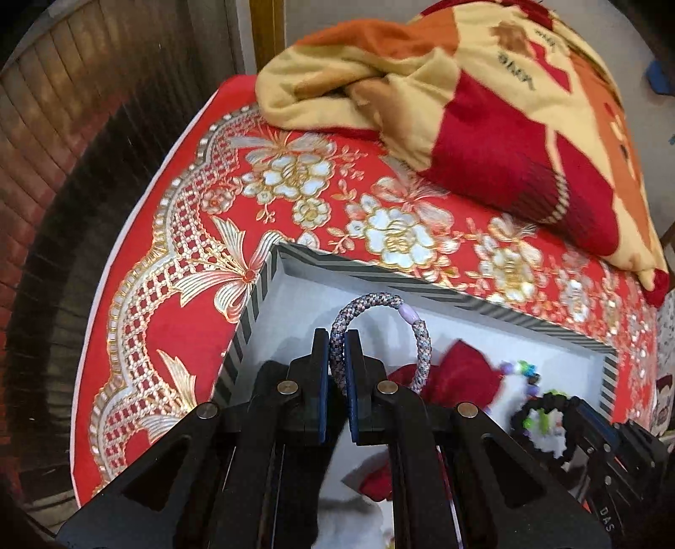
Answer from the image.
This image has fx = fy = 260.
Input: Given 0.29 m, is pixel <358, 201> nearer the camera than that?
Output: yes
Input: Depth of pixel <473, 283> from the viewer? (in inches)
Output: 6.9
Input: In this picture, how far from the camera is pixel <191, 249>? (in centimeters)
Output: 16.6
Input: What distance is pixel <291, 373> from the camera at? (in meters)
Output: 0.093
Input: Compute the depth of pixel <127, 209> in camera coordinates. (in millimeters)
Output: 261
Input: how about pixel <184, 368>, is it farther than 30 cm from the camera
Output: no
